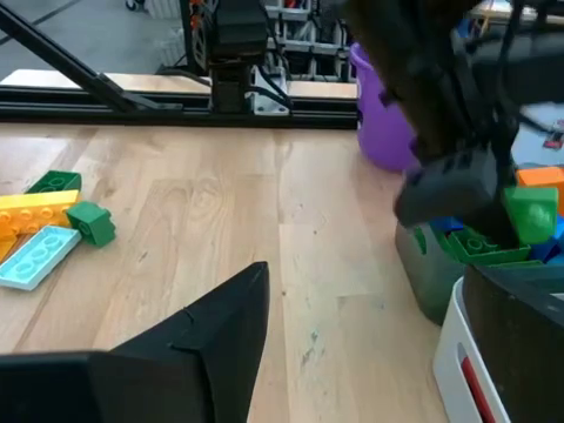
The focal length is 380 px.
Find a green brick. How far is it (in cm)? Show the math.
Pixel: (89, 217)
Edges: (79, 202), (106, 243)
Apparent span = √((106 − 79)² + (243 − 202)²) = 49 px
Actual span ≈ 4.4 cm
Depth = focal length × actual span ÷ apparent span = 380 × 4.4 ÷ 49 = 34.1 cm
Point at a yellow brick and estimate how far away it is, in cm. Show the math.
Pixel: (29, 212)
Edges: (35, 194), (38, 229)
Apparent span = √((38 − 35)² + (229 − 194)²) = 35 px
Actual span ≈ 3.2 cm
Depth = focal length × actual span ÷ apparent span = 380 × 3.2 ÷ 35 = 34.7 cm
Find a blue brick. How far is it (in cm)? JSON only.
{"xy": [29, 264], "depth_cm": 30.9}
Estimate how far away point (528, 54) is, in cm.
21.9
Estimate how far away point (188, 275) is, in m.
0.333
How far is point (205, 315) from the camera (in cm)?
7.4
